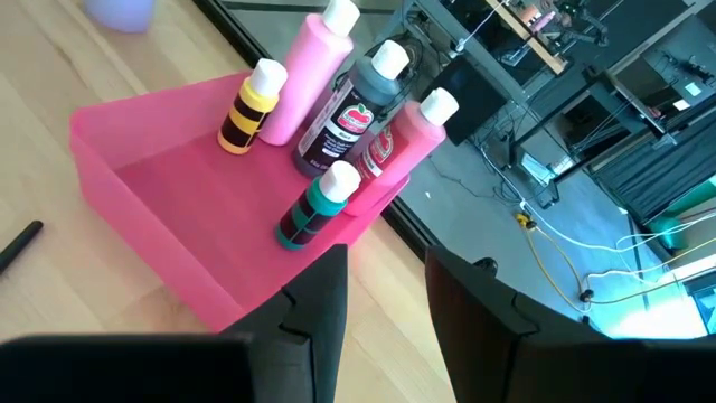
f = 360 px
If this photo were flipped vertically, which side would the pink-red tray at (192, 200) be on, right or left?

Left

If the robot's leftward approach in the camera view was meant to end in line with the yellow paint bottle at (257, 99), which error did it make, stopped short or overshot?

Stopped short

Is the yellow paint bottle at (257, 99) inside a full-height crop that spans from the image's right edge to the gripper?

No

